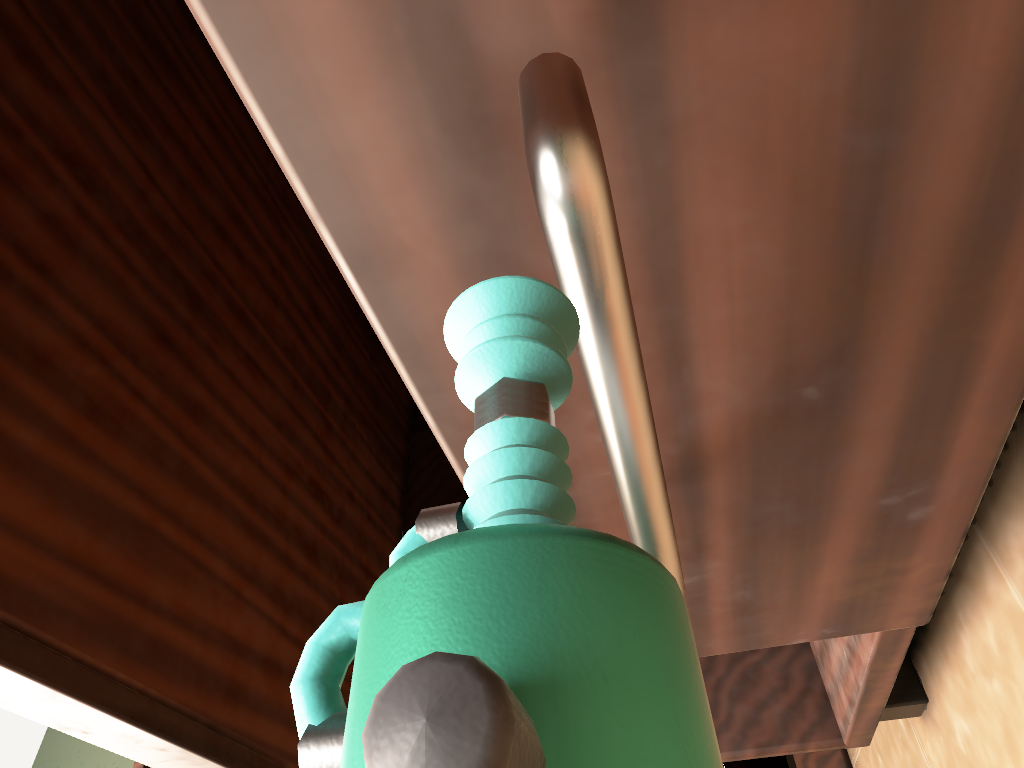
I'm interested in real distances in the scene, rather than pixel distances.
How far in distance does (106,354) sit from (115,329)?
0.036 meters

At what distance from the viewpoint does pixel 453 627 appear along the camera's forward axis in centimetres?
6.5

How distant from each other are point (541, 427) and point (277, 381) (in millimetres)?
1064

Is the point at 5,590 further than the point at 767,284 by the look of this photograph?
Yes

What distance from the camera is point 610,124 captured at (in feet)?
0.604

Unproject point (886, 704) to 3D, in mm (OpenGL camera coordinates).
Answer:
(534, -457, -969)

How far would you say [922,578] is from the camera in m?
0.389

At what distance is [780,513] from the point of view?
332 millimetres

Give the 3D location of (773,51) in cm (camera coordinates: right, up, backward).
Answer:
(6.6, 8.4, -17.2)

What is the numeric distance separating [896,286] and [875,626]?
0.977 feet

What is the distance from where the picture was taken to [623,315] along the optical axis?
0.157m

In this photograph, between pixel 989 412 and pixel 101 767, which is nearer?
pixel 989 412

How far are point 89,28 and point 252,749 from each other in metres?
0.911

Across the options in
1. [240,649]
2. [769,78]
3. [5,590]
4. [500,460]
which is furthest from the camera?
[240,649]

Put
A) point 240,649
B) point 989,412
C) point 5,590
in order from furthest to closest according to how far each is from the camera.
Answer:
point 240,649
point 5,590
point 989,412

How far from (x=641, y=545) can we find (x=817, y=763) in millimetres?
1722

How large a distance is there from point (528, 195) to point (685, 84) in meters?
0.051

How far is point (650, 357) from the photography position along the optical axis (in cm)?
25.0

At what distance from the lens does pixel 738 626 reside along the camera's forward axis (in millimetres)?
427

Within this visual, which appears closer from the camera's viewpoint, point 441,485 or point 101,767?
point 441,485

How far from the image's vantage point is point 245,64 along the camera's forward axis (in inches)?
6.65

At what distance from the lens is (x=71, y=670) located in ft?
2.027

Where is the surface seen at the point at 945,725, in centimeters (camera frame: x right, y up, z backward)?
(58.7, -46.3, -92.0)
